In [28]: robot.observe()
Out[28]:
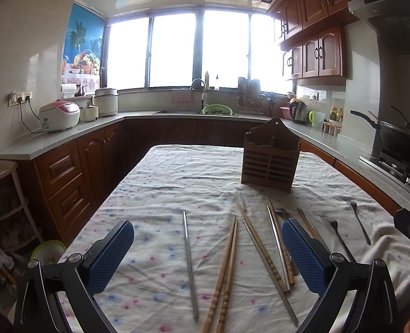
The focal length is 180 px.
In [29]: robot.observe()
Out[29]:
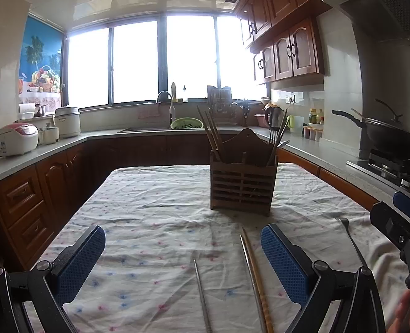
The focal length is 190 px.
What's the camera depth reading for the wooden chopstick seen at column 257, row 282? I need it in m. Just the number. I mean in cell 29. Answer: 0.229
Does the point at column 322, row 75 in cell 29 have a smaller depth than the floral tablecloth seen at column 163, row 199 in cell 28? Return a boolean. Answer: false
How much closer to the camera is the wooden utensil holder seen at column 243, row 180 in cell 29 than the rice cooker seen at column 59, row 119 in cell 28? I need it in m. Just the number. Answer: 0.497
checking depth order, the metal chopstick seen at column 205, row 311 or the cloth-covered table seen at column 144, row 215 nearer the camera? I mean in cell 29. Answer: metal chopstick
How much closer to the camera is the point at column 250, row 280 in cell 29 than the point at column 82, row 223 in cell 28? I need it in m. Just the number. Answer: 0.737
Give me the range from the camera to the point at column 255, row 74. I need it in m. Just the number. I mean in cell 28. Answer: 2.066
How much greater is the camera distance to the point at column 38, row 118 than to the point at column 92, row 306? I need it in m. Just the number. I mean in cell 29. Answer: 1.097
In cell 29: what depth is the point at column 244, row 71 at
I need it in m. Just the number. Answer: 2.157
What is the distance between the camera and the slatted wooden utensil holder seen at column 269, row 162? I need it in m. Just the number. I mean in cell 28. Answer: 0.441
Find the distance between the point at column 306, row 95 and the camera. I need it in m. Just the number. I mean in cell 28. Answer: 1.818
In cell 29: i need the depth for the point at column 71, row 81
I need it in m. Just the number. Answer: 1.882
